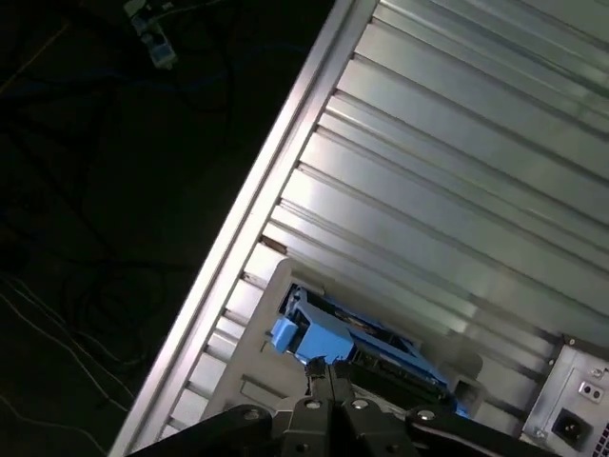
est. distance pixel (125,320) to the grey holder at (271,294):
1025 millimeters
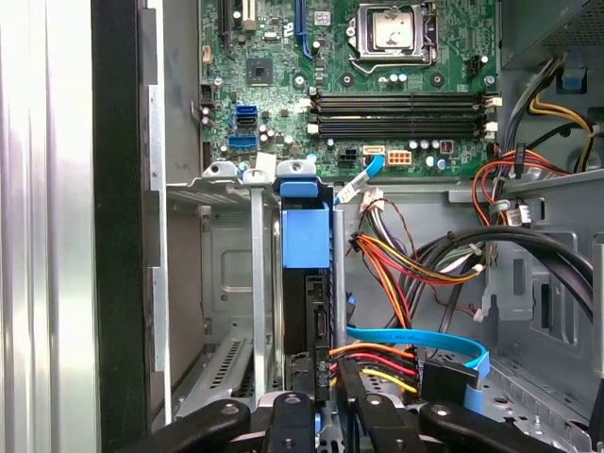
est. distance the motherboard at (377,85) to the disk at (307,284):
210 millimeters
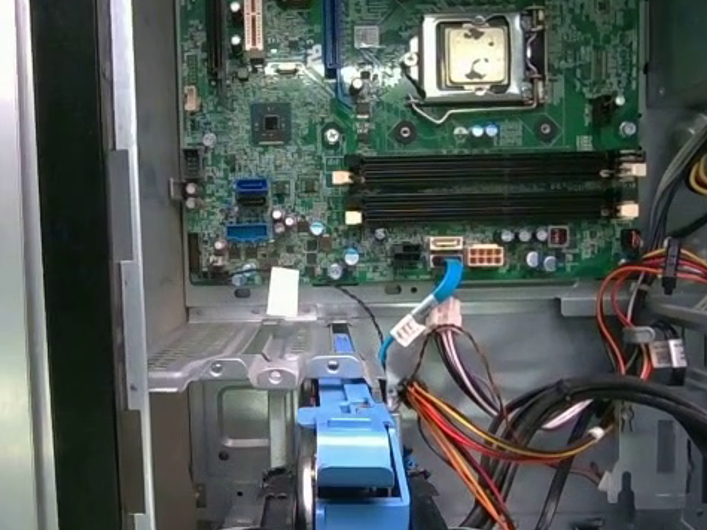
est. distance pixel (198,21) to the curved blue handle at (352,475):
268 millimeters
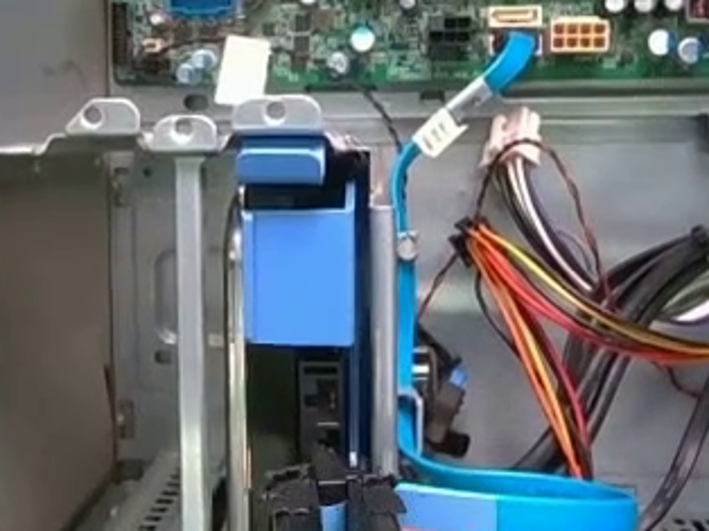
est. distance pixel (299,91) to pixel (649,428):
173 millimeters
